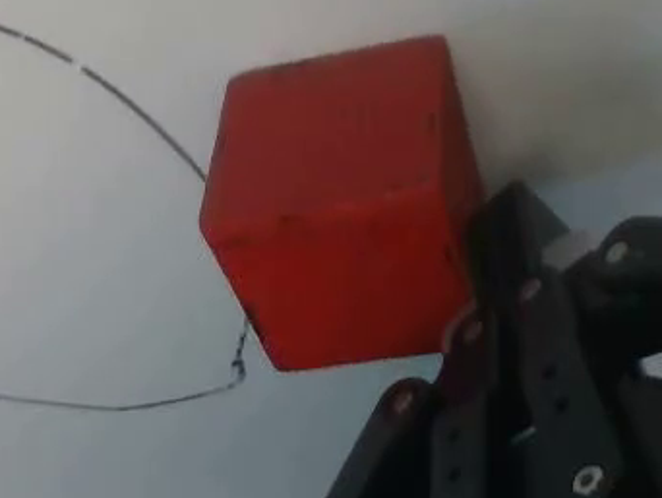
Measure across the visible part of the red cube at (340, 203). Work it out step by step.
True span ~ 6.7 cm
Opposite edges: (312, 58), (370, 359)
Apparent span = sqrt((370 - 312)**2 + (359 - 58)**2) = 307 px
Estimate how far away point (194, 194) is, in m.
0.29
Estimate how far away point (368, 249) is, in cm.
21.9
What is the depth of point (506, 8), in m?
0.25
